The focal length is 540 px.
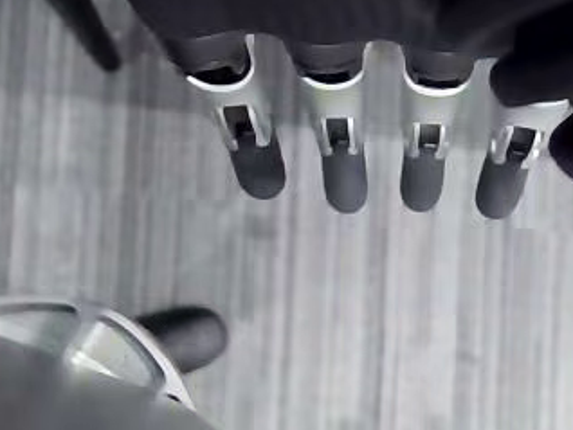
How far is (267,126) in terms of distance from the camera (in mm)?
167

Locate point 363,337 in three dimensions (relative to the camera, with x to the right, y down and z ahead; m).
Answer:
(0.095, 0.153, 0.668)

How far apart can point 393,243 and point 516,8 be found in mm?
637

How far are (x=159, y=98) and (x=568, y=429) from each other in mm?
679

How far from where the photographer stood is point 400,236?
693 millimetres

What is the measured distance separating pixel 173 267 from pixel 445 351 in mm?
354

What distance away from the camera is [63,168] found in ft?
2.25

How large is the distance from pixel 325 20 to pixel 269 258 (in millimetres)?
578

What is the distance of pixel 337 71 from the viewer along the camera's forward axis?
0.15m

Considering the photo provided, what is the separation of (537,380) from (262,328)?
380mm

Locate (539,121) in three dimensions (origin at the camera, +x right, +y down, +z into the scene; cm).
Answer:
(6.8, -2.6, 14.4)

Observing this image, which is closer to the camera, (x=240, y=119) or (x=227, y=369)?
(x=240, y=119)

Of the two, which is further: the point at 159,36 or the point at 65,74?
the point at 65,74

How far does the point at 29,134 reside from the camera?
69.1 centimetres

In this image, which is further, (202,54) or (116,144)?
(116,144)

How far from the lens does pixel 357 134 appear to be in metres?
0.18

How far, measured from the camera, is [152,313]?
64.8 centimetres

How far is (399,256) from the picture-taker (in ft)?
2.26

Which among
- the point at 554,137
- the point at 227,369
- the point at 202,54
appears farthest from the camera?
the point at 227,369

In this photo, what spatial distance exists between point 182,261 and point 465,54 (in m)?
0.60

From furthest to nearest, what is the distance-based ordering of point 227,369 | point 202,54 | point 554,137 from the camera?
point 227,369 > point 202,54 > point 554,137

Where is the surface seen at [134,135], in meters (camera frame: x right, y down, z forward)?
(-0.169, -0.086, 0.693)

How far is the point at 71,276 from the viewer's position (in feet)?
2.17
